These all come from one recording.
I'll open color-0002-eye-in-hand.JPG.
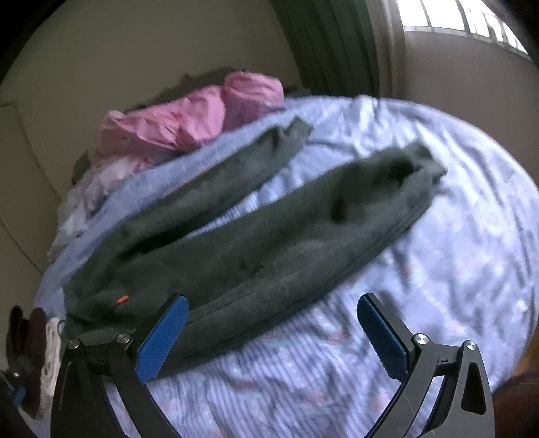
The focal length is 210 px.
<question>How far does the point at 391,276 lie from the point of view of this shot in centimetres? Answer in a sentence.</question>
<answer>Relative to the camera, the point at 391,276 sits at a depth of 19.4 cm.</answer>
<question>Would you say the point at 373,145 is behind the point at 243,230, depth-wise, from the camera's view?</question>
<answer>yes</answer>
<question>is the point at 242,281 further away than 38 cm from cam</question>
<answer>no</answer>
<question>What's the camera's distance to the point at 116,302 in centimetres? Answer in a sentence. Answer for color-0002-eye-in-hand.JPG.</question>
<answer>Measured from the camera, the point at 116,302 is 23.0 cm away.</answer>
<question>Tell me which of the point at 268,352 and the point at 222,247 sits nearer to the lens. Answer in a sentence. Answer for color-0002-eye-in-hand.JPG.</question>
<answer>Comparing the point at 268,352 with the point at 222,247, the nearer to the camera is the point at 268,352.</answer>
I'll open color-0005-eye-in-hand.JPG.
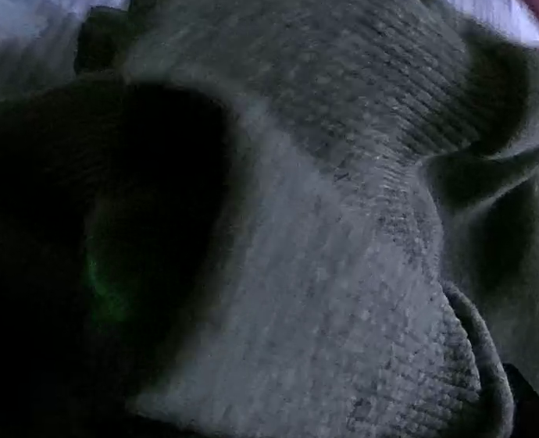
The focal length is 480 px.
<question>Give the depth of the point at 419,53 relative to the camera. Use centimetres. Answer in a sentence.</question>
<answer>The point at 419,53 sits 7.4 cm from the camera.</answer>
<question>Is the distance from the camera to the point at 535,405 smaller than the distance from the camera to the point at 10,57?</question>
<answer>yes</answer>
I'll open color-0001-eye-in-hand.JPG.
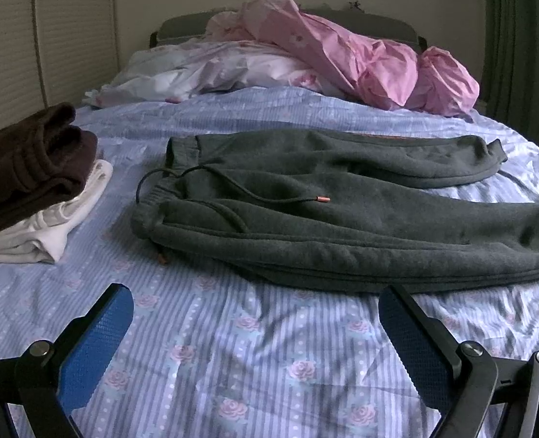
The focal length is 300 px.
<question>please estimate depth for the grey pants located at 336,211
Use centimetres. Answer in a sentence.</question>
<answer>The estimated depth of the grey pants located at 336,211 from the camera is 35.2 cm.</answer>
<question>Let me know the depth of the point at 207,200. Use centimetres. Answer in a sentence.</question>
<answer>Measured from the camera, the point at 207,200 is 32.7 cm away.</answer>
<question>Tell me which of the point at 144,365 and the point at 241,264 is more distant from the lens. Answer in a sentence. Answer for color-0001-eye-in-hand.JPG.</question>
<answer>Measured from the camera, the farther of the point at 144,365 and the point at 241,264 is the point at 241,264.</answer>
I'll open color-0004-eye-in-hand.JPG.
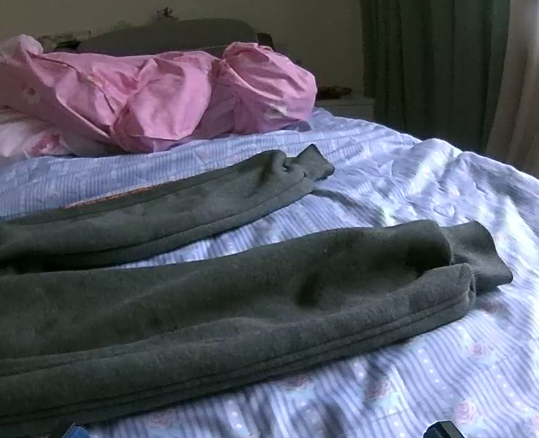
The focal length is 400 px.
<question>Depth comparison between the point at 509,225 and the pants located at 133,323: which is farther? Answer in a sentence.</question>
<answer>Of the point at 509,225 and the pants located at 133,323, the one sitting further away is the point at 509,225.</answer>
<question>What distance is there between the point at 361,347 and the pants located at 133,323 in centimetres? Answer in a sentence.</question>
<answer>The segment joining the point at 361,347 and the pants located at 133,323 has a length of 18.7 cm.</answer>
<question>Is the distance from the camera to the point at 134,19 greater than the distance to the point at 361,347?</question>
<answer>yes</answer>
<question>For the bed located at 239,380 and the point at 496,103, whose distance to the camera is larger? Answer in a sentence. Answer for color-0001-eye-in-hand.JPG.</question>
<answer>Of the pair the bed located at 239,380 and the point at 496,103, the one farther out is the point at 496,103.</answer>
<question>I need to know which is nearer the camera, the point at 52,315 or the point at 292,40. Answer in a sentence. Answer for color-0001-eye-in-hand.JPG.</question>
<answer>Comparing how far the point at 52,315 and the point at 292,40 are from the camera, the nearer is the point at 52,315.</answer>
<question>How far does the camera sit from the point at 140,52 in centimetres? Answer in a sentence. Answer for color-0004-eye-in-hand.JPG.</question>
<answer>From the look of it, the point at 140,52 is 177.4 cm from the camera.</answer>
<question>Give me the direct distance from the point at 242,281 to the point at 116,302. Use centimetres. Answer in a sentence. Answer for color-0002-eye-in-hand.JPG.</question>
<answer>distance from the point at 242,281 to the point at 116,302 is roughly 19.9 cm</answer>
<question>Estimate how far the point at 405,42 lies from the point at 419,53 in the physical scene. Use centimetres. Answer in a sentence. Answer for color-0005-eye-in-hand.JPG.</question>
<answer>As the crow flies, the point at 419,53 to the point at 405,42 is 0.3 cm.</answer>
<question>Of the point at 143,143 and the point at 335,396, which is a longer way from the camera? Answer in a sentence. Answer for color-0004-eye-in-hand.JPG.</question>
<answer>In terms of distance to the camera, between the point at 143,143 and the point at 335,396 the larger belongs to the point at 143,143.</answer>
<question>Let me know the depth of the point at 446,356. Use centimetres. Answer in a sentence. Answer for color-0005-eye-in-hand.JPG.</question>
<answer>Relative to the camera, the point at 446,356 sits at a depth of 7.2 cm.</answer>
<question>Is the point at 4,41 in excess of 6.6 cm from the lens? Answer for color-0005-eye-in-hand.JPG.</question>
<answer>yes</answer>
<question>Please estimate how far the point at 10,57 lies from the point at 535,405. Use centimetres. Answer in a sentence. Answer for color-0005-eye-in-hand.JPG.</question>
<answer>The segment joining the point at 10,57 and the point at 535,405 has a length of 17.6 cm.</answer>
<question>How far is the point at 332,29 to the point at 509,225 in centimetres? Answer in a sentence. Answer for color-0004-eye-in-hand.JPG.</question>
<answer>The Euclidean distance from the point at 332,29 to the point at 509,225 measures 207.9 cm.</answer>
